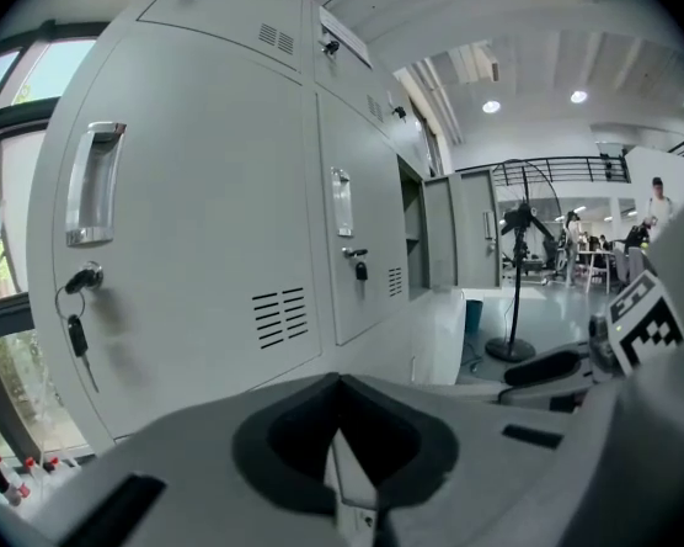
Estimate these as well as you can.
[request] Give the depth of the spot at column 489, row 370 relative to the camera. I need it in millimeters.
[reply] Maybe 994 mm.
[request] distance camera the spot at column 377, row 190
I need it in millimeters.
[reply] 363 mm.
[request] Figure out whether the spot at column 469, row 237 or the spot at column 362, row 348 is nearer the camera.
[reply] Looks like the spot at column 362, row 348.
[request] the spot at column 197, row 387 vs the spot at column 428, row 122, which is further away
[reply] The spot at column 428, row 122, by depth.
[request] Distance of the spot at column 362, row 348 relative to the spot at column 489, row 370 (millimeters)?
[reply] Looks like 1309 mm.
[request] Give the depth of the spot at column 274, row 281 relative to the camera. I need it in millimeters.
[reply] Approximately 195 mm.
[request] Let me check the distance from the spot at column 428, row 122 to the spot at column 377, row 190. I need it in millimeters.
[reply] Roughly 5805 mm in a straight line.
